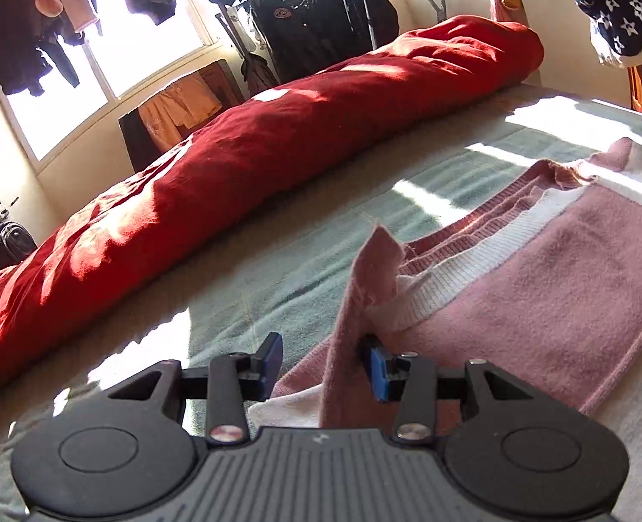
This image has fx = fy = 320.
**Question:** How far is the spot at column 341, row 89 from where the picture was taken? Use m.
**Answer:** 0.46 m

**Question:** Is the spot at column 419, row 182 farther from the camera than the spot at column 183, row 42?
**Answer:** No

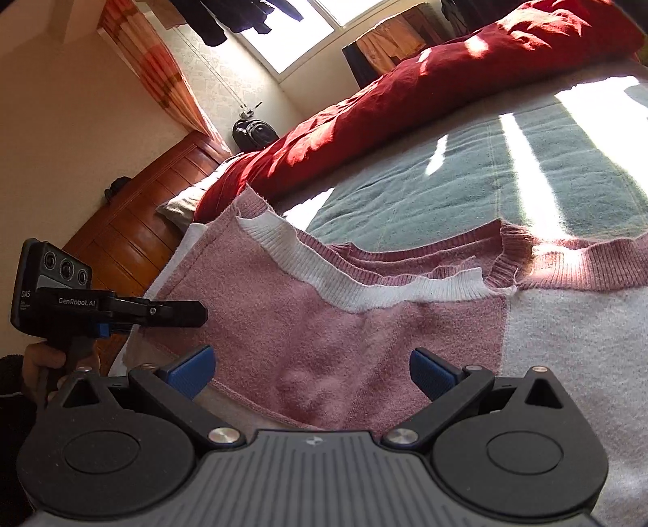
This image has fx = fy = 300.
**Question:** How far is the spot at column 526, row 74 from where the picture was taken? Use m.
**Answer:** 0.40 m

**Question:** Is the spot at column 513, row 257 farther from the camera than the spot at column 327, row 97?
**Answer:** No

